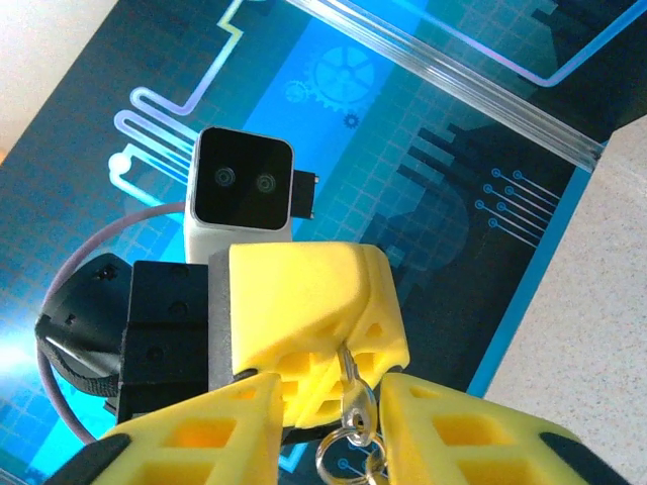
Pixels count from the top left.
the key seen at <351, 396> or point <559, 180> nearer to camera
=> The key seen at <351, 396> is closest.
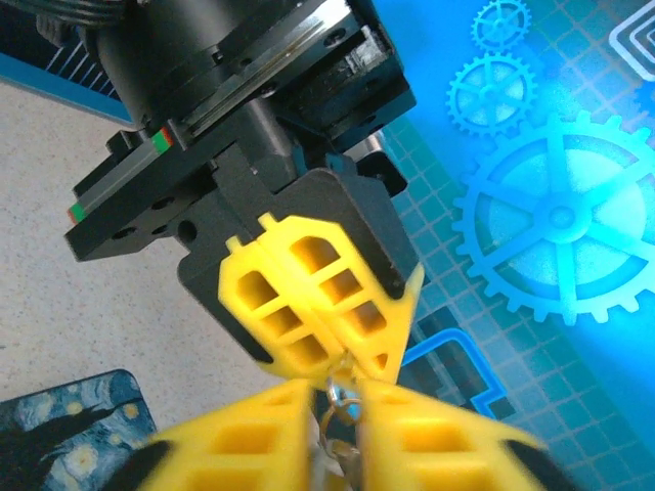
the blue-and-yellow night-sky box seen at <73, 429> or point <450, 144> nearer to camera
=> The blue-and-yellow night-sky box seen at <73, 429> is closest.
